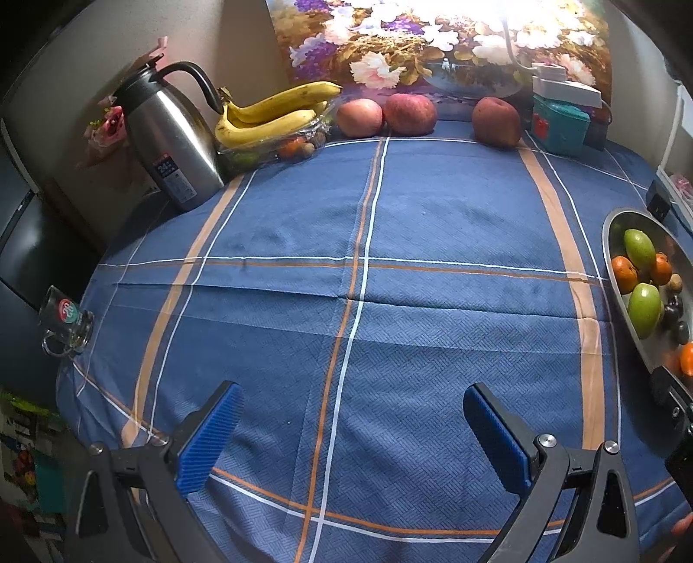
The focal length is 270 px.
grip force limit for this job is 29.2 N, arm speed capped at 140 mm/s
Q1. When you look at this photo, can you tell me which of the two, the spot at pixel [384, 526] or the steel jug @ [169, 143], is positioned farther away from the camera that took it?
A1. steel jug @ [169, 143]

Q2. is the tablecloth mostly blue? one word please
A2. yes

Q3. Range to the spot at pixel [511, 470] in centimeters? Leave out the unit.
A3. 6.3

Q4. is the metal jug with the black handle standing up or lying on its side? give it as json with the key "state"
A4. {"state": "upright"}

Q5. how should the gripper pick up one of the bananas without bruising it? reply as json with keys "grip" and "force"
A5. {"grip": "close the jaws gently around the middle of the banana", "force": "light"}

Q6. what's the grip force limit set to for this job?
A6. 29.2 N

